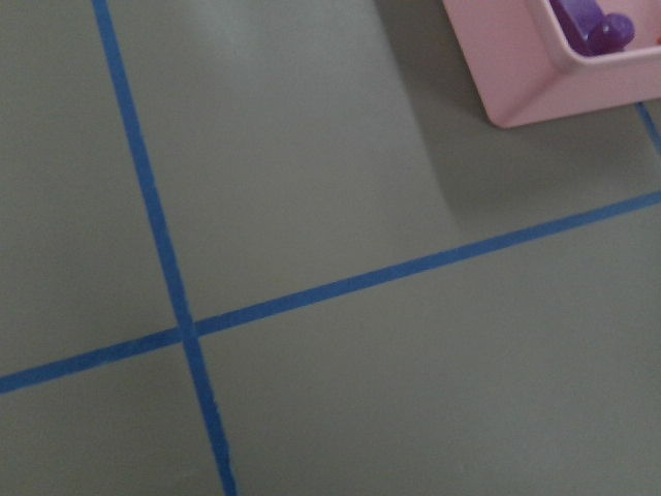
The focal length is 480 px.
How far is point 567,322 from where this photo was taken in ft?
1.132

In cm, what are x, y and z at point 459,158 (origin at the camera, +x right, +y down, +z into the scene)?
(9.5, -6.9, 35.8)

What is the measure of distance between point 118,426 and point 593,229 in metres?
0.356

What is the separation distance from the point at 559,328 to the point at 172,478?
0.900ft

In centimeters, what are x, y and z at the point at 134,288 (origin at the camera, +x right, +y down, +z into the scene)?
(-12.3, 2.4, 30.1)

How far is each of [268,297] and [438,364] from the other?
0.122 metres

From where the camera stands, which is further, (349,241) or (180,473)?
(349,241)

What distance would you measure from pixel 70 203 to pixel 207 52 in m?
0.142

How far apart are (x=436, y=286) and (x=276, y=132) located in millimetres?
155

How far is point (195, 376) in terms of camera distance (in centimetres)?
29.5

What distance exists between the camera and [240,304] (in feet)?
1.011

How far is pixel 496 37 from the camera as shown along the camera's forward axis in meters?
0.335

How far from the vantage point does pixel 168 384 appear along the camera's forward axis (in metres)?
0.291

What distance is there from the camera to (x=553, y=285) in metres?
0.349

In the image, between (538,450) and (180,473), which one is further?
(538,450)

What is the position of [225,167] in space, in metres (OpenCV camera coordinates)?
(-0.072, -0.056, 0.327)

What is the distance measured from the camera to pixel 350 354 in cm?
31.3

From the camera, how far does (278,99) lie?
34.6 cm

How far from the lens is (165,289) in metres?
0.304

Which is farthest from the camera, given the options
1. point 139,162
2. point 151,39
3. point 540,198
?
point 540,198

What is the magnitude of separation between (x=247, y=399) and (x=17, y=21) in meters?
0.300

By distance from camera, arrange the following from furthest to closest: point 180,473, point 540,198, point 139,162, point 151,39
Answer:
point 540,198 > point 151,39 > point 139,162 > point 180,473

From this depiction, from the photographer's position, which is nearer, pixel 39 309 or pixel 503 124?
pixel 39 309
